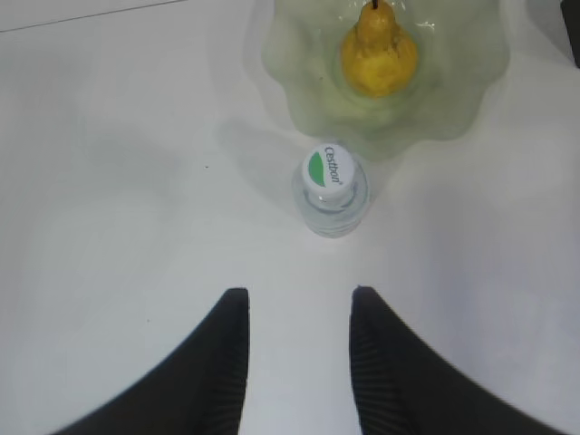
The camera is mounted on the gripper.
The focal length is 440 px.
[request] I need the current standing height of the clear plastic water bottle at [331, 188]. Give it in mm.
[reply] 176
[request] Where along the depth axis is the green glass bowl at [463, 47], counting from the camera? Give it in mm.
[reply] 431
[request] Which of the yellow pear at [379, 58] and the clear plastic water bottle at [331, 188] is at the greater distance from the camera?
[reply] yellow pear
